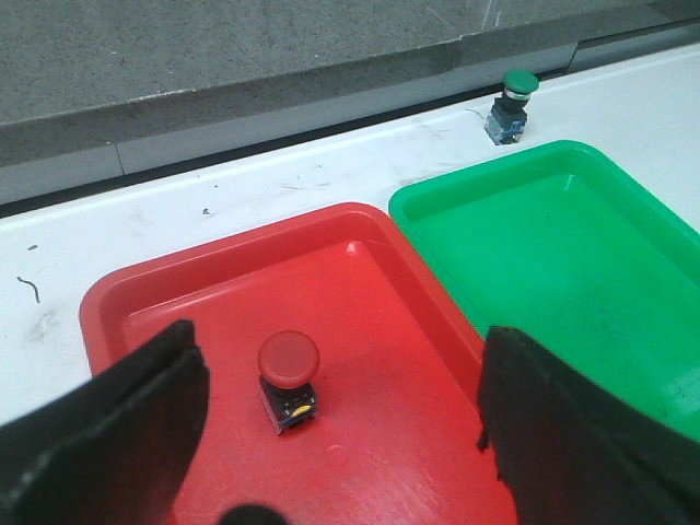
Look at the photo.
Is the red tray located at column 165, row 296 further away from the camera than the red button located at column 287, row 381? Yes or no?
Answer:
Yes.
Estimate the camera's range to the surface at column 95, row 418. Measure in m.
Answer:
About 0.072 m.
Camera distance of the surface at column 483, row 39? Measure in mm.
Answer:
About 602 mm.
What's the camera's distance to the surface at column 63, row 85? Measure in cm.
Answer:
About 46.0 cm.
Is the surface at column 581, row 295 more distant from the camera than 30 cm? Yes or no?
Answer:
Yes.
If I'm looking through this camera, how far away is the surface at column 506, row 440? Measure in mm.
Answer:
About 100 mm.
